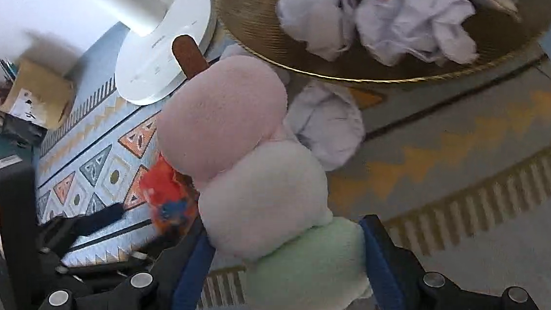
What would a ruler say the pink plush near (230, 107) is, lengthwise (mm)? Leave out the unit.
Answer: 54
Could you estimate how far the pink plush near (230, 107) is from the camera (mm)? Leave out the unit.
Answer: 107
